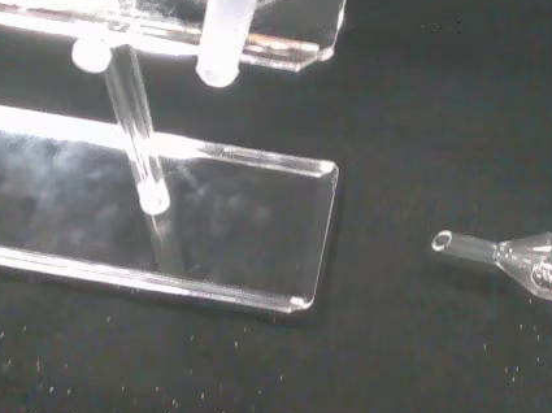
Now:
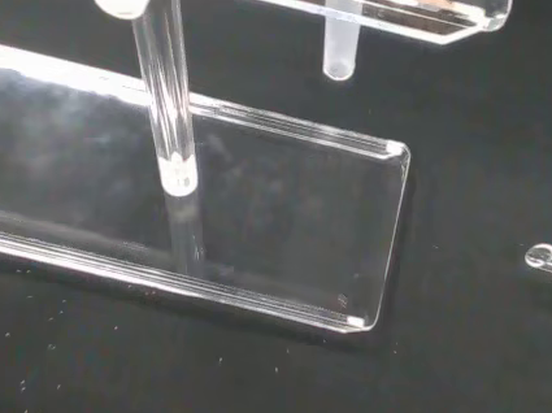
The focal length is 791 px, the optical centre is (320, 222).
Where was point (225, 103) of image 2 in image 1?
[191, 140]
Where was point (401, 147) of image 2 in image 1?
[332, 165]
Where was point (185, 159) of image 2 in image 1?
[156, 184]
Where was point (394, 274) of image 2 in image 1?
[328, 265]
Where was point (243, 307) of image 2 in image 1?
[208, 297]
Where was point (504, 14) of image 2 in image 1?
[331, 49]
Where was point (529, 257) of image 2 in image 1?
[434, 243]
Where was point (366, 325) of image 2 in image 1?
[305, 303]
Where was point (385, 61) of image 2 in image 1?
[318, 101]
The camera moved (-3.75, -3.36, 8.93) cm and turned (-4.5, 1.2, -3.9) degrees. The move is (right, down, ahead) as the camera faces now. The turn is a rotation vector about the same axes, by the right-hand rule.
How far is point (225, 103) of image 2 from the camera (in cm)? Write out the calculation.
Same point in image 1: (191, 140)
Lens distortion: small
Corrected for the turn = (191, 140) rotated by (4.5, -1.2, 3.9) degrees = (180, 67)
Shift in x = 180 - 225 = -45 px
Pixels from centre = 180 - 320 = -140 px
Depth = (focal length * move right - pixels from centre * move ahead) / shift = (791 * (-3.75) - (-140) * 8.93) / (-45) = (-2966.25 - (-1250.2)) / (-45) = -1716.05 / (-45) = 38.1 cm
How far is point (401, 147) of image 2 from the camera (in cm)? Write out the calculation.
Same point in image 1: (332, 165)
Lens distortion: small
Corrected for the turn = (332, 165) rotated by (4.5, -1.2, 3.9) degrees = (321, 103)
Shift in x = 321 - 401 = -80 px
Pixels from centre = 321 - 320 = 1 px
Depth = (focal length * move right - pixels from centre * move ahead) / shift = (791 * (-3.75) - 1 * 8.93) / (-80) = (-2966.25 - 8.93) / (-80) = -2975.18 / (-80) = 37.2 cm
